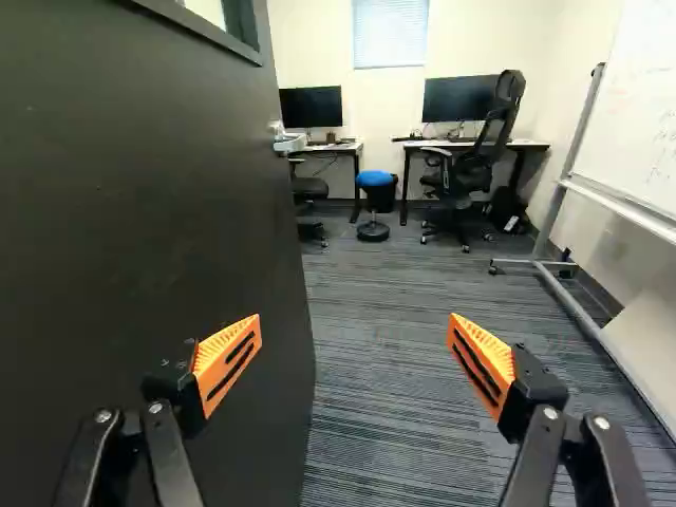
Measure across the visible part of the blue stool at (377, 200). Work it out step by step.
True size: about 63.8 cm
Endpoints: (377, 171), (377, 241)
Apparent size = 241 - 171 = 70 px
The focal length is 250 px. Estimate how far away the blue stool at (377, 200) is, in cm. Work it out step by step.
Depth = focal length * true size / apparent size = 250 * 63.8 / 70 = 227.9 cm
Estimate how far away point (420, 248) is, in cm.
226.4
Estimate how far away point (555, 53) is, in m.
2.151
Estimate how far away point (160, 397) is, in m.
0.110
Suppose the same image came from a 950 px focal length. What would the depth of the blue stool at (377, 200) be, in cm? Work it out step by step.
Depth = focal length * true size / apparent size = 950 * 63.8 / 70 = 865.9 cm
